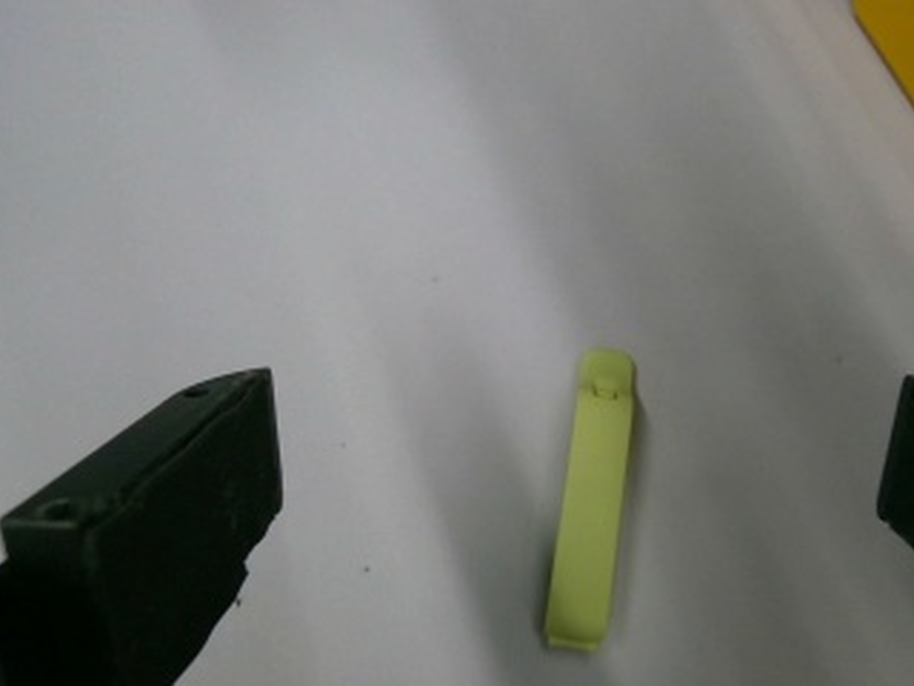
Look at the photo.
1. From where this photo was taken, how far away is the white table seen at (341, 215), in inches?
6.7 in.
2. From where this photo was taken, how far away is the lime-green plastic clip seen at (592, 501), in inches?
5.4 in.
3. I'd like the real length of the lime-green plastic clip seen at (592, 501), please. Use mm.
69 mm.
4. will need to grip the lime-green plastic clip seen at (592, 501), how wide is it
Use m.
0.013 m.
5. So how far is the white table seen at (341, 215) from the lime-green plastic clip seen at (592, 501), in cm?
10.1 cm.
